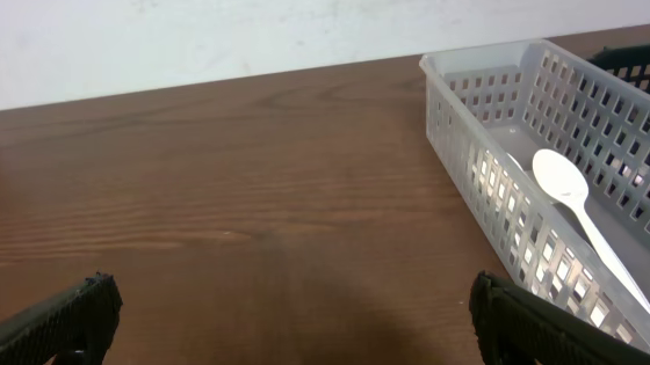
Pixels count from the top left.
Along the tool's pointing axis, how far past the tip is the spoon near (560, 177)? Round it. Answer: I'd say 21 cm.
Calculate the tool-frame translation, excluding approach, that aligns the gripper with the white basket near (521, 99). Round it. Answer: Shift 24 cm to the right and 4 cm down.
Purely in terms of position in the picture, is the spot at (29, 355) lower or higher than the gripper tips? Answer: The spot at (29, 355) is lower in the picture.
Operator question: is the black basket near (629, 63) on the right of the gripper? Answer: Yes
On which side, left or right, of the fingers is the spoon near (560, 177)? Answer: Right, that's it.
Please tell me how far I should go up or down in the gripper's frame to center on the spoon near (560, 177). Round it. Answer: The up/down offset of the spoon near (560, 177) from the tool axis, in the gripper's frame, is 8 cm down.
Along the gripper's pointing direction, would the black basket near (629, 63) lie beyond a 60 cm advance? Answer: No
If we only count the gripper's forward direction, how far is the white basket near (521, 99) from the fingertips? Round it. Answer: Roughly 31 cm.
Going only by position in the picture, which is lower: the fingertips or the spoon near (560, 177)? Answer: The fingertips are lower in the picture.
